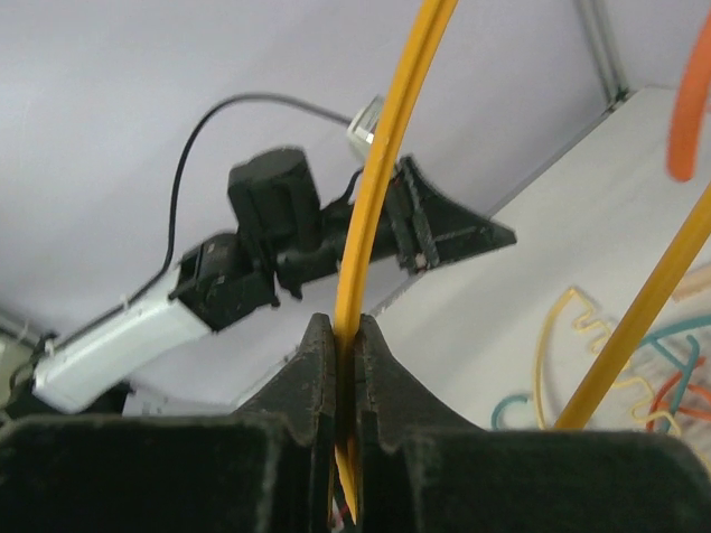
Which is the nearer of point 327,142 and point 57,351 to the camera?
point 57,351

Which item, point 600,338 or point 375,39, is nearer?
point 600,338

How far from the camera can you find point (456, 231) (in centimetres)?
41.7

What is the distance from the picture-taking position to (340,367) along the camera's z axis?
9.9cm

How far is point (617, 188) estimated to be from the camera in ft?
2.424

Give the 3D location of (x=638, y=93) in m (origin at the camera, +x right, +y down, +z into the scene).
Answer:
(0.499, -0.305, 0.847)

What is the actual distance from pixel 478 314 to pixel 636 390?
0.804 ft

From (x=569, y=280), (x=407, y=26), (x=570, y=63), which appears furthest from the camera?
(x=570, y=63)

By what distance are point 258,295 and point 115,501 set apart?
393 millimetres

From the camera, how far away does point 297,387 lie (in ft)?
0.289

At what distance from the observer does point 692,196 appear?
0.655 meters

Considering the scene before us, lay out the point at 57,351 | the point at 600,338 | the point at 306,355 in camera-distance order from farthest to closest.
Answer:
the point at 600,338
the point at 57,351
the point at 306,355

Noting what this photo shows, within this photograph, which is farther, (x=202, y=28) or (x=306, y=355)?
(x=202, y=28)

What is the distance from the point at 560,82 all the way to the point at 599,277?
408 mm

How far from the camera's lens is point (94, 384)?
0.455 metres

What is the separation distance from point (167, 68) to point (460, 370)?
0.584 meters

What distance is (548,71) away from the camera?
85.0cm

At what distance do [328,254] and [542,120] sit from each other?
2.153 ft

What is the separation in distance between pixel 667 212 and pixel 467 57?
15.18 inches

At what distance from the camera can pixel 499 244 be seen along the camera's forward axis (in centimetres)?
42.1

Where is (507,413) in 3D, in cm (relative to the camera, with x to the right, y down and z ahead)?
(19.1, 18.5, 60.7)

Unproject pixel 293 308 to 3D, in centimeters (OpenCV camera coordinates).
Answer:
(-11.5, 7.8, 90.0)

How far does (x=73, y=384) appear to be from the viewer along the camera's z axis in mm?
448
